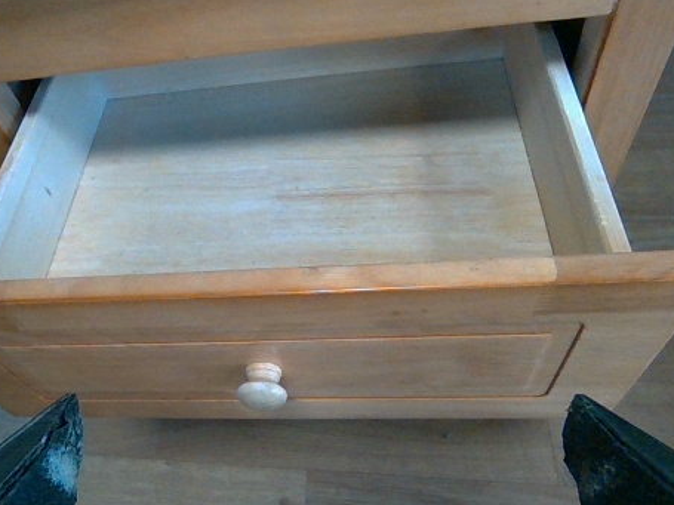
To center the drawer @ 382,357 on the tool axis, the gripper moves 4.7 centimetres to the right and 10.1 centimetres down.
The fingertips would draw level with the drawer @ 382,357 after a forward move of 14.4 centimetres.
